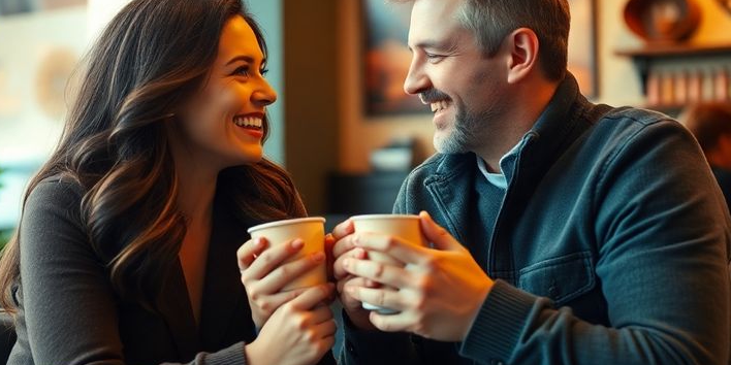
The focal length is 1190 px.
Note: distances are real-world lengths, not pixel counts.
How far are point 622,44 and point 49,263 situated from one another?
18.5 feet

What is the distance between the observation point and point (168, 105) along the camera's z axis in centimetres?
182

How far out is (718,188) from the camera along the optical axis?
1.56 meters

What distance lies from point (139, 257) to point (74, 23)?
192 inches

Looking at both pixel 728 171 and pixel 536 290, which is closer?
pixel 536 290

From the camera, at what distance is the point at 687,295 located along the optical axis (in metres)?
1.37

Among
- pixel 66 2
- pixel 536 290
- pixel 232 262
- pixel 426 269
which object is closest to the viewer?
pixel 426 269

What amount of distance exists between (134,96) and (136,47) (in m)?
0.09

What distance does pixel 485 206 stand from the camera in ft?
5.65

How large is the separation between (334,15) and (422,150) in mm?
1011

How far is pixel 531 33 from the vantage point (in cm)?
171

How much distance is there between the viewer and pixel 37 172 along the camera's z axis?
1.82 metres

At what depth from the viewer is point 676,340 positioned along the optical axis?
1.34m

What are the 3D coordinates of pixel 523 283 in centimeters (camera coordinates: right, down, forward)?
(21, 13, 159)

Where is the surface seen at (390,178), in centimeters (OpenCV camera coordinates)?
(15, -2, 708)

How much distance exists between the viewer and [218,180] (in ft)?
6.53

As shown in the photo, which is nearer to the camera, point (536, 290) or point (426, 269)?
point (426, 269)

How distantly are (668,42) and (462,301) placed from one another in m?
5.65

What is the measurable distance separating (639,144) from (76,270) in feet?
2.53

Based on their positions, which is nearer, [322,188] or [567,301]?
[567,301]

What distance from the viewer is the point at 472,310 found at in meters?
1.34

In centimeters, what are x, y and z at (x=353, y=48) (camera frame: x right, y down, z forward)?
(-7, -84, 747)

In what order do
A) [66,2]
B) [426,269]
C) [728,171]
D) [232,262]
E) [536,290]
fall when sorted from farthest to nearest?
[66,2] → [728,171] → [232,262] → [536,290] → [426,269]
